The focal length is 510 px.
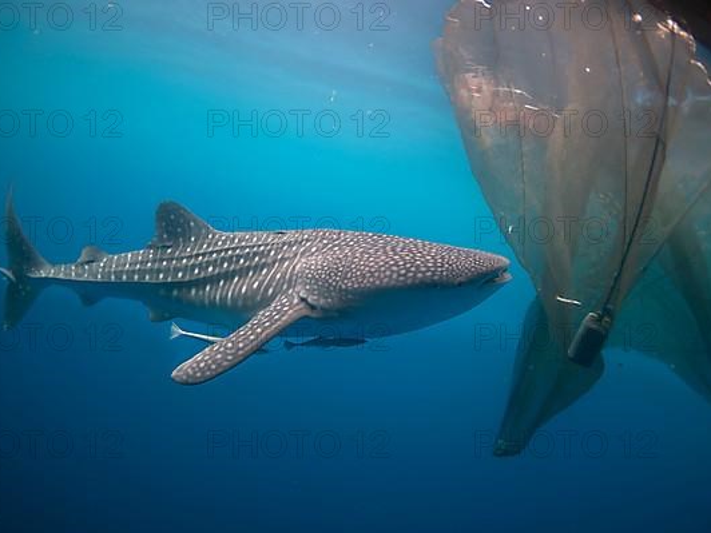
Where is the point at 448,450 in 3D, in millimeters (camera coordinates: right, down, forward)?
(2593, 5167, 14271)

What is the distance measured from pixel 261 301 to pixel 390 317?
1747mm

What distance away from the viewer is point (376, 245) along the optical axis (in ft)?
18.3

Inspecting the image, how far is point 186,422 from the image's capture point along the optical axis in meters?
14.1

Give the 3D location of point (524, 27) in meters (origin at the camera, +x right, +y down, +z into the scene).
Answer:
(1.98, -2.81, 6.02)

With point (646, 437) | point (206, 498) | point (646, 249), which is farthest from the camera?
point (646, 437)

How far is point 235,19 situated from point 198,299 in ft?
53.1

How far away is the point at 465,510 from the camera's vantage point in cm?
1322

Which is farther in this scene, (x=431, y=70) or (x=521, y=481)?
(x=431, y=70)

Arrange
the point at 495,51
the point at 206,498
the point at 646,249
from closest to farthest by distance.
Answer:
1. the point at 646,249
2. the point at 495,51
3. the point at 206,498

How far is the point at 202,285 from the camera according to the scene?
6532 millimetres

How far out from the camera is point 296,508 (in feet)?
41.7

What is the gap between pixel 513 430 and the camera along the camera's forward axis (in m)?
5.25

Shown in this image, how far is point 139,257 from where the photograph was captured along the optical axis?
7.02 m

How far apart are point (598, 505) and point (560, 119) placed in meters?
13.2

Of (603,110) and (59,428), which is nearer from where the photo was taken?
(603,110)

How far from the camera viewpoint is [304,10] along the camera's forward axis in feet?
54.9

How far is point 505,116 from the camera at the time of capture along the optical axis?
18.1 feet

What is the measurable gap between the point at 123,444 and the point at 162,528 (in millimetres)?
2819

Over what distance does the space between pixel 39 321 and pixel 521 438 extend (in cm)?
1812

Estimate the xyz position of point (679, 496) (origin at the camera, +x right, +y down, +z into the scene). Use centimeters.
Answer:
(966, 686, 1545)

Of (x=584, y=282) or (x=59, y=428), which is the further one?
(x=59, y=428)

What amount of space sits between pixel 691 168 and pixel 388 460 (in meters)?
11.5
